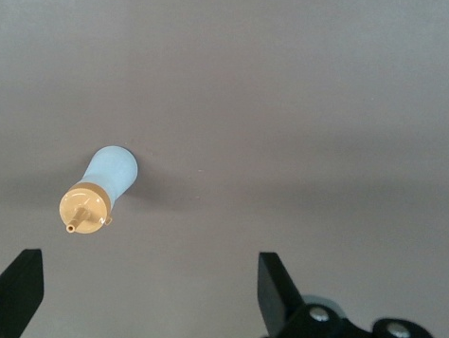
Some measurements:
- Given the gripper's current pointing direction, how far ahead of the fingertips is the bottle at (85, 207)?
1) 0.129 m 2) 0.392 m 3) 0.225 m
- 3
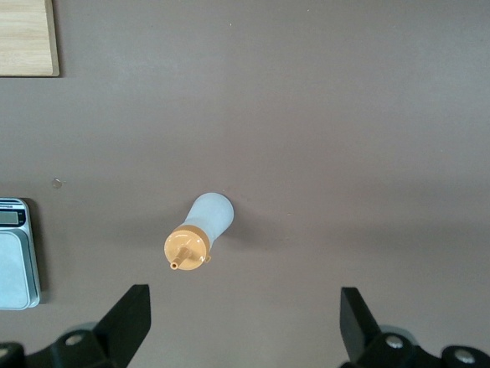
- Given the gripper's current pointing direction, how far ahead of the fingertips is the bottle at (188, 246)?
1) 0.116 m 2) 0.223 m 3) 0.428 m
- 2
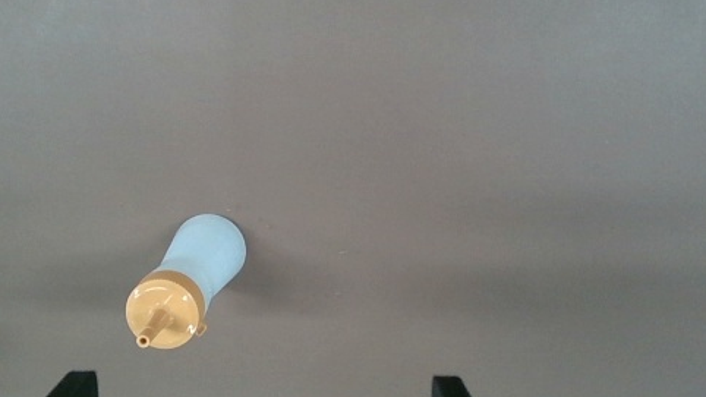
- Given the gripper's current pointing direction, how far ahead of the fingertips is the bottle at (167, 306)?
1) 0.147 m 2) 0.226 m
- 2
